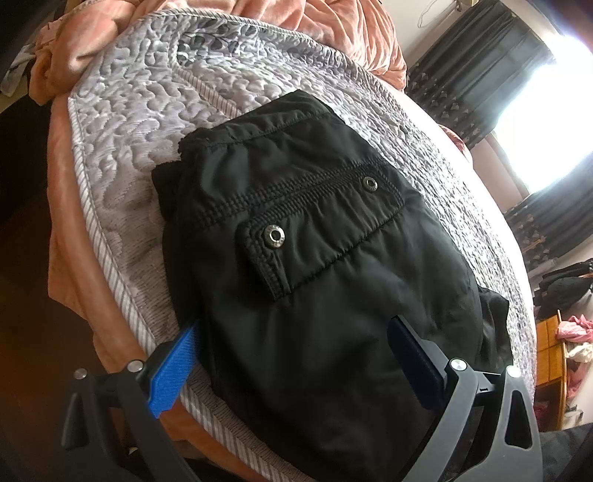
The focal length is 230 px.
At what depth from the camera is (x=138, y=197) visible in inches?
4.69

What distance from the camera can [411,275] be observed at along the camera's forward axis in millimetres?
136

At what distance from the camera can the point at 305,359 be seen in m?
0.100

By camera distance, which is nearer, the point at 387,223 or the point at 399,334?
the point at 399,334

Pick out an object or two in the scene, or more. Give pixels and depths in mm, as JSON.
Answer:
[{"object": "quilt", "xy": [141, 122], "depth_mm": 141}, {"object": "pants", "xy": [326, 282], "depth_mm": 115}]

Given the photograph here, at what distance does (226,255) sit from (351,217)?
0.251 ft

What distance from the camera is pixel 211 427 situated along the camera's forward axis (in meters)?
0.089

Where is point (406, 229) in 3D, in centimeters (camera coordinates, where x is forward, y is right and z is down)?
(14.7, 7.8, -1.6)

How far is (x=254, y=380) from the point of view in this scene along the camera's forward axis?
91 mm

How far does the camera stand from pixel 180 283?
109mm

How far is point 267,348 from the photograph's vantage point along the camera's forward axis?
0.319ft

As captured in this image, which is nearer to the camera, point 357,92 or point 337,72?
point 357,92

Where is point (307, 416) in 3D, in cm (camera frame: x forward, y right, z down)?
(9.0, 0.6, 8.0)

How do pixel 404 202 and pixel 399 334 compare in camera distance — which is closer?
pixel 399 334

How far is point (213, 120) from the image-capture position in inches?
6.97

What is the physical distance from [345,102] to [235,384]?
15.51 inches

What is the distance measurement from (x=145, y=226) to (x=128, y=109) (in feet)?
0.459

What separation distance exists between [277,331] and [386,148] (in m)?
0.304
